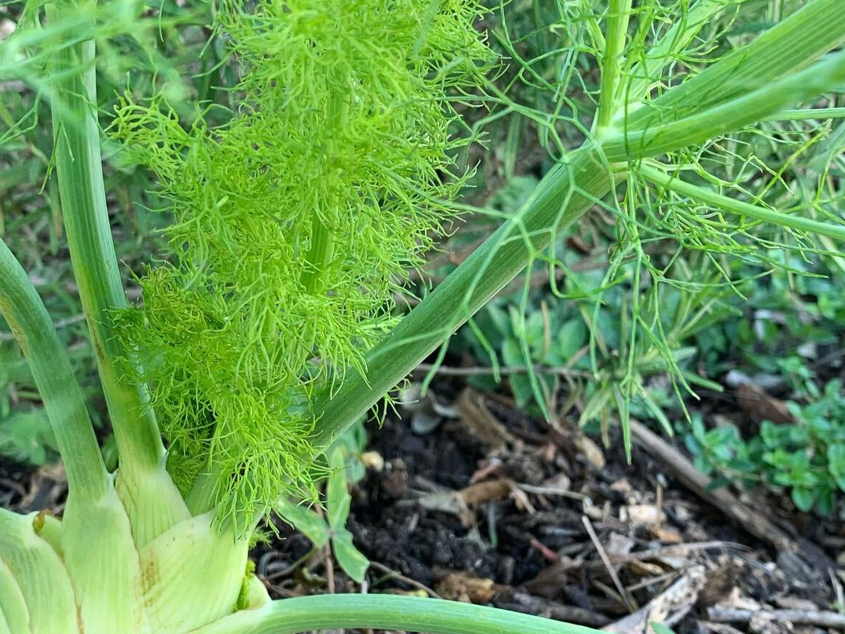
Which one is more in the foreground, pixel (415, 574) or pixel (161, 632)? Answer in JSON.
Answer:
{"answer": "pixel (161, 632)"}
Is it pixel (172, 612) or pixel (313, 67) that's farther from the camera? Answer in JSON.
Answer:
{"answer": "pixel (172, 612)"}
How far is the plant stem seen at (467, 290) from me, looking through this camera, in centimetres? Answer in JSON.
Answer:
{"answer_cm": 43.7}
